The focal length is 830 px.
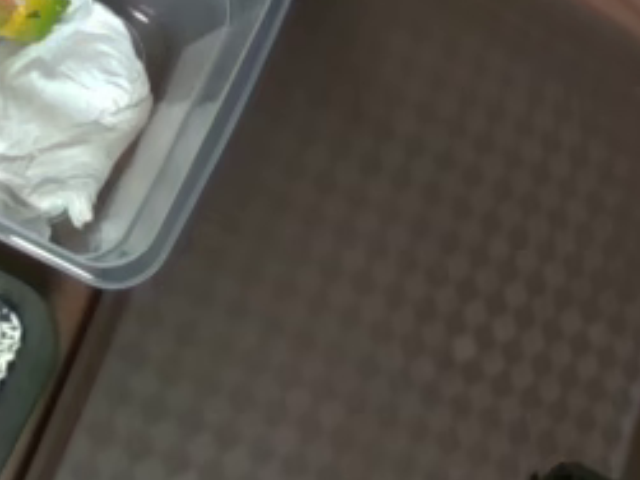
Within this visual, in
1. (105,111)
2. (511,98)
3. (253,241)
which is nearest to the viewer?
(105,111)

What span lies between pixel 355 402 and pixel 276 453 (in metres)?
0.045

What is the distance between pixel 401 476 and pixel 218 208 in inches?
6.04

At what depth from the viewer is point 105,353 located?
343 millimetres

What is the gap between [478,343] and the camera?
0.430 metres

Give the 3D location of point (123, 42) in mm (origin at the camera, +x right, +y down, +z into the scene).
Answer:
(-78, -79, 323)

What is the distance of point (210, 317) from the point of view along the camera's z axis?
366 millimetres

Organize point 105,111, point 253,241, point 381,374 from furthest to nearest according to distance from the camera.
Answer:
point 381,374 > point 253,241 > point 105,111

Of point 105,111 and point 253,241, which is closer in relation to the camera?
point 105,111

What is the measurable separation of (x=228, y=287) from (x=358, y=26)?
0.140m

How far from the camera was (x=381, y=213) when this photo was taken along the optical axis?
1.340 feet

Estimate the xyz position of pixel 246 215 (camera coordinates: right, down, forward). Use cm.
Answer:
(-3.4, -1.1, 37.6)

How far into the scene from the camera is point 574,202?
46.1 centimetres

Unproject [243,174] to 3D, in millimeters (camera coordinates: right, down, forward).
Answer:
(-35, -29, 376)

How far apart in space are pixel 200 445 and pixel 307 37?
193 millimetres

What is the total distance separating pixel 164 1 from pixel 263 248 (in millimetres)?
119

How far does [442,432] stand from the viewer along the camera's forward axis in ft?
1.374

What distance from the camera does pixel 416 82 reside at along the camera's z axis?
42.0 cm

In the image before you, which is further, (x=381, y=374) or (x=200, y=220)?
(x=381, y=374)

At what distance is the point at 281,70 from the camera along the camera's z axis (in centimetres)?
38.7

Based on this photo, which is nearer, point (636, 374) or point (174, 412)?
point (174, 412)

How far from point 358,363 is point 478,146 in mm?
124

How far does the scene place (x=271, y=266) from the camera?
381 millimetres
